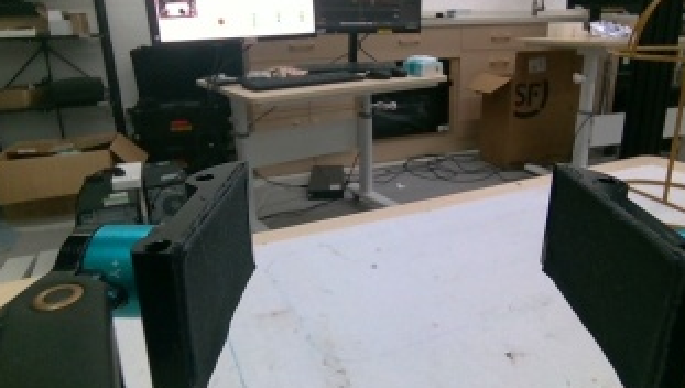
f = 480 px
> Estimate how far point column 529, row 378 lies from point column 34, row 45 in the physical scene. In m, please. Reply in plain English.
Straight-line distance, point column 34, row 45 to point column 529, row 378: 3.30 meters.
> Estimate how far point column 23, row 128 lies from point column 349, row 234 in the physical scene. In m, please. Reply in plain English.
Straight-line distance, point column 349, row 234 to point column 23, row 128: 3.02 meters.
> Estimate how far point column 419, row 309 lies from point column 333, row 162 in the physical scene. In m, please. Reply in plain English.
Straight-line distance, point column 333, row 162 to point column 419, row 309: 2.46 meters.
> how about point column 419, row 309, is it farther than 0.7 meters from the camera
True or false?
False
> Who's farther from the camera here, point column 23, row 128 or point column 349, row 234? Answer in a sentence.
As for point column 23, row 128 and point column 349, row 234, the farther away is point column 23, row 128.
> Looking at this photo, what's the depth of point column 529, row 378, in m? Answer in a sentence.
The camera's distance to point column 529, row 378 comes out to 0.30 meters.
